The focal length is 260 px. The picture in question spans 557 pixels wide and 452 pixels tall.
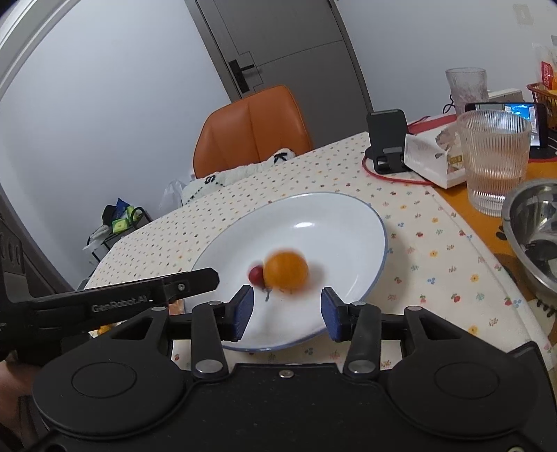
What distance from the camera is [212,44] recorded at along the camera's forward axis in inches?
51.28

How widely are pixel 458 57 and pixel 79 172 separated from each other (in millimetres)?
2513

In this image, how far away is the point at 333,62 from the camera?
1.44 metres

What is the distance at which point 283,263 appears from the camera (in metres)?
0.23

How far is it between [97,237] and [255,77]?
5.657ft

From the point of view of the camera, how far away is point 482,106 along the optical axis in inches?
11.34

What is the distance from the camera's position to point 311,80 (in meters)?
1.50

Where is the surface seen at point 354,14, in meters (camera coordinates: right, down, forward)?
(0.393, -1.246, 1.074)

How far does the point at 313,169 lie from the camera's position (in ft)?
1.51

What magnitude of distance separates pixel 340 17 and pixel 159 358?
1889 mm

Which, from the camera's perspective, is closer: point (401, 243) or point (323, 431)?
point (323, 431)

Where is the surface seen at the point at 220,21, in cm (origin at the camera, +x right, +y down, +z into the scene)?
(-42.2, -132.8, 121.9)

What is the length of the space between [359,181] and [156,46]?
1.75m

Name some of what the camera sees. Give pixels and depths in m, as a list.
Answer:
- orange fruit (285,271): 0.224 m
- red fruit (256,274): 0.256 m

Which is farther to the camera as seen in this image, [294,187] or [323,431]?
[294,187]

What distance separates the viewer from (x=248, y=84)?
1483 millimetres

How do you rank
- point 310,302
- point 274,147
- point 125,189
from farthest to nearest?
point 125,189, point 274,147, point 310,302

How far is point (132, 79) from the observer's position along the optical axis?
1.34 metres
